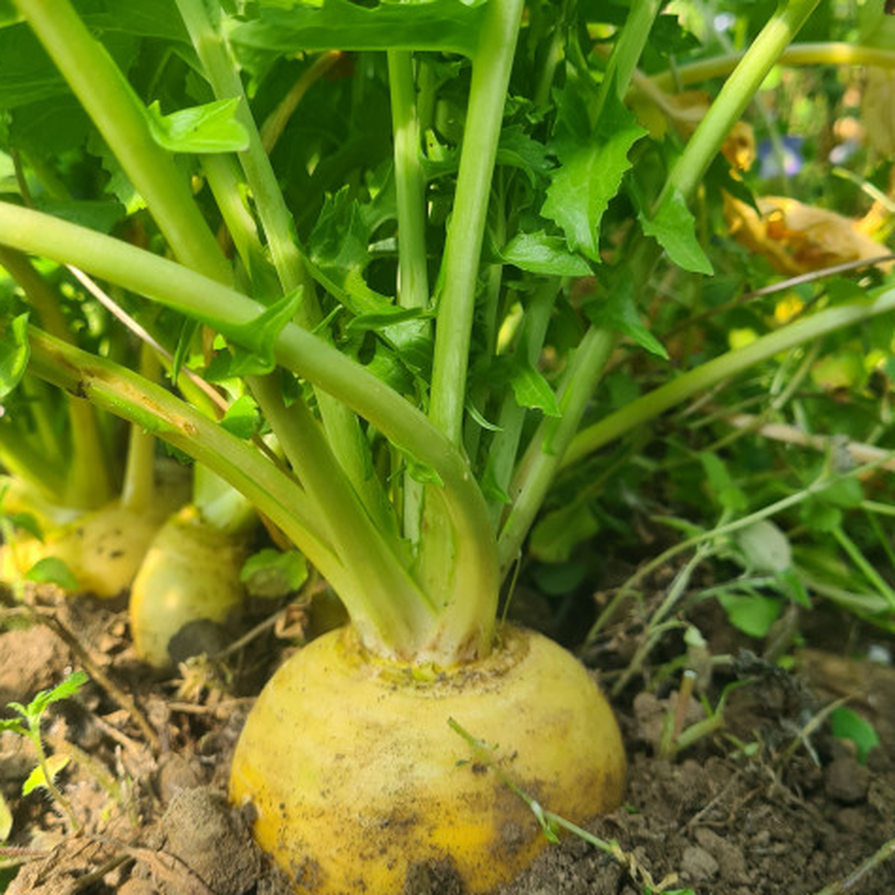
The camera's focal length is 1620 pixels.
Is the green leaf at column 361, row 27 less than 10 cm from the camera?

no

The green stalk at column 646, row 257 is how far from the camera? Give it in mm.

about 425 mm

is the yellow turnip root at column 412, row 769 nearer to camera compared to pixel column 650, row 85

yes

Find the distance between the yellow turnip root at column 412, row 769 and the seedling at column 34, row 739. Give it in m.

about 0.090 m

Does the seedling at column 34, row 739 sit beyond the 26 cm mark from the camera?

yes

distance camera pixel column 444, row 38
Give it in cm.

about 35.4 cm

